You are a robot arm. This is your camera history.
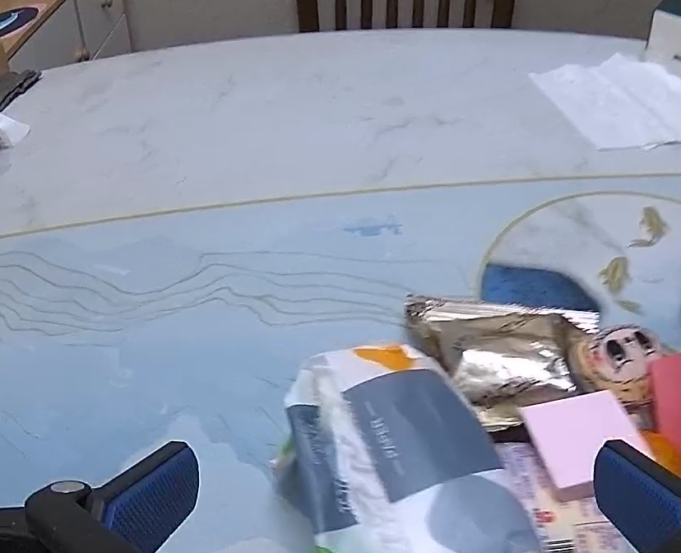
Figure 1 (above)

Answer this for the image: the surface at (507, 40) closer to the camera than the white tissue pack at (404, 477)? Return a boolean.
False
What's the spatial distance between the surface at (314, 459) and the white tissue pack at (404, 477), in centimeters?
About 3.0cm.
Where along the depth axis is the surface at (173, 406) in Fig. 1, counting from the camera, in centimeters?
About 29.7cm.
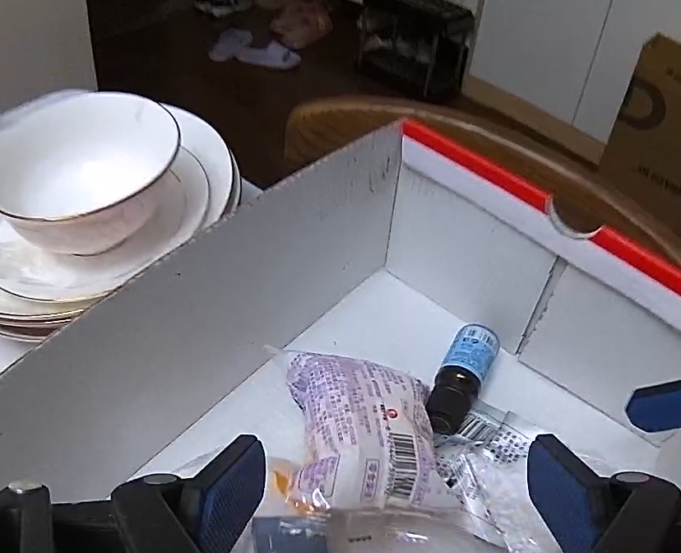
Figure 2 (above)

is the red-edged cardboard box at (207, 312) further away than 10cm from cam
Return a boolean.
True
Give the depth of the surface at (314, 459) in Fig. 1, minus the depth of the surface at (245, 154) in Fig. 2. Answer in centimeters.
-153.4cm.
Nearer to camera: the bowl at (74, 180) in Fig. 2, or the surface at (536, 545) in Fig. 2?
The surface at (536, 545) in Fig. 2.
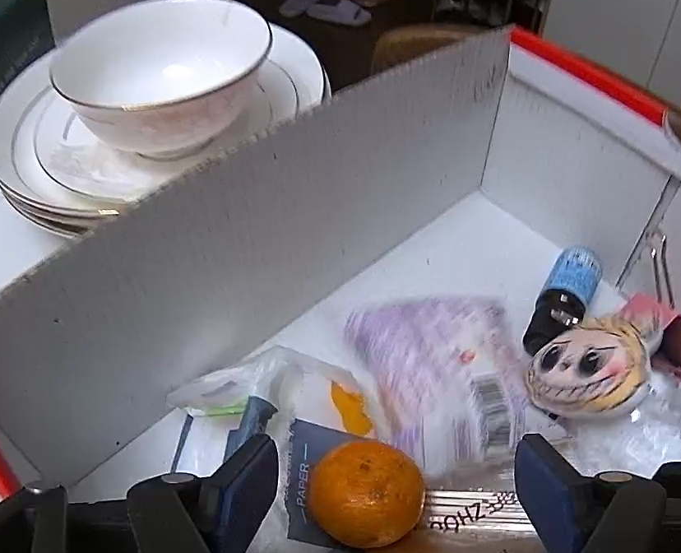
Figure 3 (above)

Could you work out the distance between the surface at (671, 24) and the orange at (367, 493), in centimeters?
About 178.5cm.
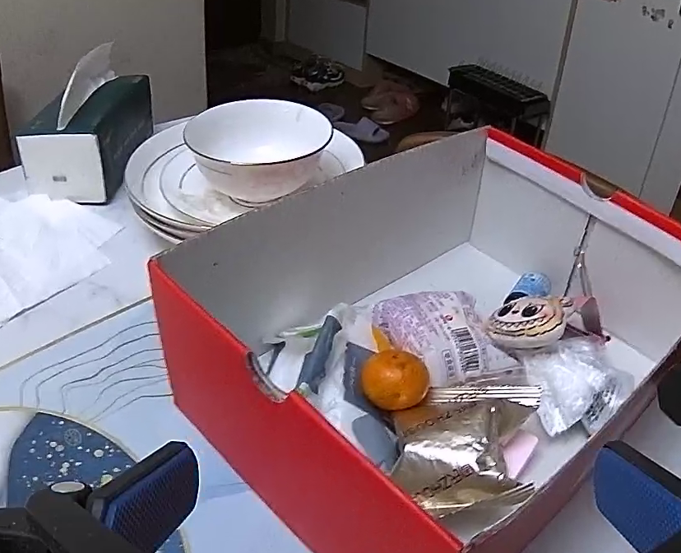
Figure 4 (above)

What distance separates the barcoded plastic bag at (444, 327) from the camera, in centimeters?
About 35.7cm.
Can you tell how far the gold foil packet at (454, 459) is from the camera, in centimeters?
About 28.5cm.
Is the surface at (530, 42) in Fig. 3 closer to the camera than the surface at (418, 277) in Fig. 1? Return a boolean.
True
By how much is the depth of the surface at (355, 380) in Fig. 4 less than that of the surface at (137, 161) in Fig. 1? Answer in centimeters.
13.3cm.
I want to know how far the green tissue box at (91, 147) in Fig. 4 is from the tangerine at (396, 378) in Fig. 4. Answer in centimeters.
About 35.1cm.
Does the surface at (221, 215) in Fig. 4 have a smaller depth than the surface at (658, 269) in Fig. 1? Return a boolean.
False
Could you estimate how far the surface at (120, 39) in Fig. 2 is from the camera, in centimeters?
About 224.5cm.
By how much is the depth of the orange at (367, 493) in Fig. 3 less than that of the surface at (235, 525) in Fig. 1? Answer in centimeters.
6.7cm.
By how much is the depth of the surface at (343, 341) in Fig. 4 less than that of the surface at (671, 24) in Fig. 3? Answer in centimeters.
112.6cm.
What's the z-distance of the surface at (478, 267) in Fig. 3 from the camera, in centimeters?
About 31.5cm.
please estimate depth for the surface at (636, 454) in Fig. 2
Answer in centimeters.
About 29.7cm.
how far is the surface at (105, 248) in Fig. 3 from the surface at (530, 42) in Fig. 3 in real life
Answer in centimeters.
About 21.2cm.
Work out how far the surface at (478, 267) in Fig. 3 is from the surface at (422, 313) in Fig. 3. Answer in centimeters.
About 9.3cm.
